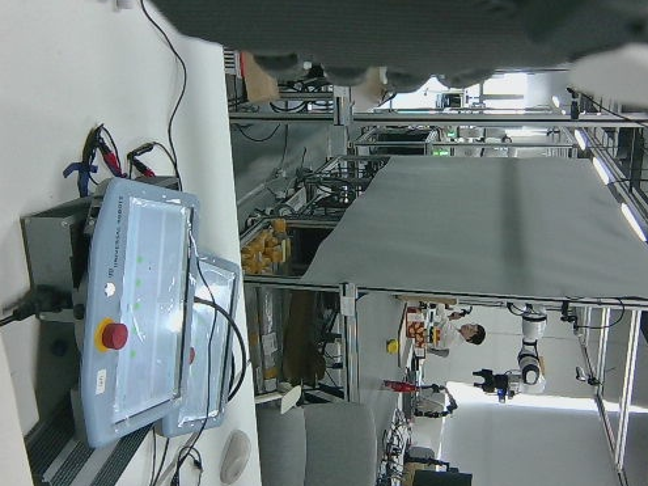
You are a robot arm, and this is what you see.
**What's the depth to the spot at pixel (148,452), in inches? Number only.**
37.2

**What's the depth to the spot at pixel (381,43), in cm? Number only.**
9.6

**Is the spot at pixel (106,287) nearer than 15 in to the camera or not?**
no

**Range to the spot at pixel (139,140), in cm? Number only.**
88.5

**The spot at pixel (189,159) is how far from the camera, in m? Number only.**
1.049

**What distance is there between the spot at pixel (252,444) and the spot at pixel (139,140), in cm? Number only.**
78.0

